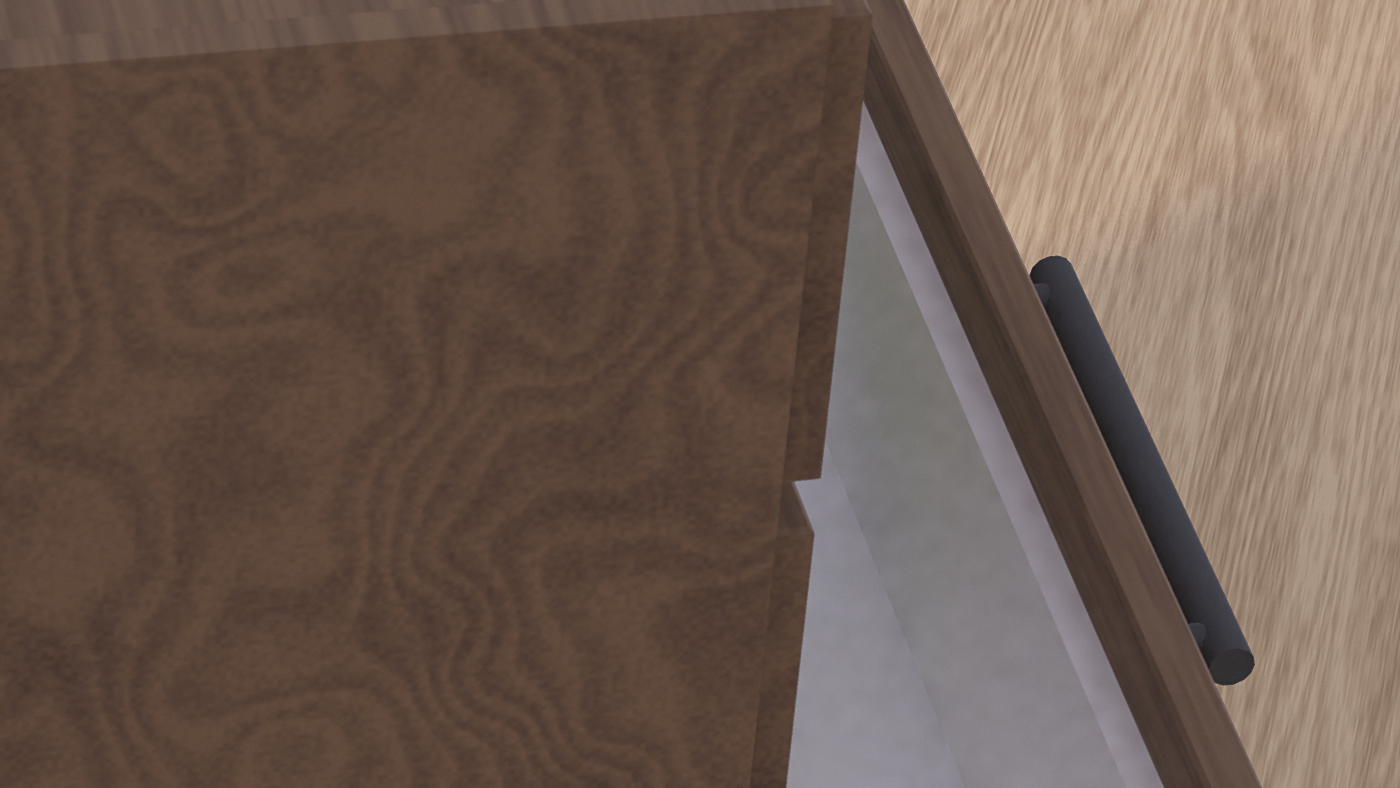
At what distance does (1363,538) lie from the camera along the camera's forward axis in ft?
6.502

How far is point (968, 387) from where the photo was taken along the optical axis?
1481 millimetres

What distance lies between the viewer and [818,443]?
1204 mm

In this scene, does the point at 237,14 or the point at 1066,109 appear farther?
the point at 1066,109

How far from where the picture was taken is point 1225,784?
134.9cm

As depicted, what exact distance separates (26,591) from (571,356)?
10.7cm

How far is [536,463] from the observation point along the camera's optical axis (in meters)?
1.174

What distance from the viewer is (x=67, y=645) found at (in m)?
1.175

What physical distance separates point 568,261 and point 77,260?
88 mm

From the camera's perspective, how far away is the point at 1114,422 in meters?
1.522

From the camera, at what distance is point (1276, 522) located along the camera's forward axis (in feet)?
6.512

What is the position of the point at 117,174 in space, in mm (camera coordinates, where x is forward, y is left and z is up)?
(1111, 100, 38)

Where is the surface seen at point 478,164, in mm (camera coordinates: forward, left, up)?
(1129, 38, 40)

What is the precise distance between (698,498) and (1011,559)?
0.268m

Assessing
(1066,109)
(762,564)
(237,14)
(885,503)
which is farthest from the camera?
(1066,109)

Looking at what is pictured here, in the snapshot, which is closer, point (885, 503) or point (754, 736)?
point (754, 736)

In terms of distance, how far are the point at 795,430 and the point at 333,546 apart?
0.090m

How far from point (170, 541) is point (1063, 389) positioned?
0.336 metres

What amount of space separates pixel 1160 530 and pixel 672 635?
305 millimetres

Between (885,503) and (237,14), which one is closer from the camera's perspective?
(237,14)

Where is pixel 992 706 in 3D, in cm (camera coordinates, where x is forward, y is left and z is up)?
(147.3, -6.6, -7.1)

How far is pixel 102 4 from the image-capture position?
1.110 metres

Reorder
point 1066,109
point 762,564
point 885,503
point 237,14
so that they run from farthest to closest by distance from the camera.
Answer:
1. point 1066,109
2. point 885,503
3. point 762,564
4. point 237,14
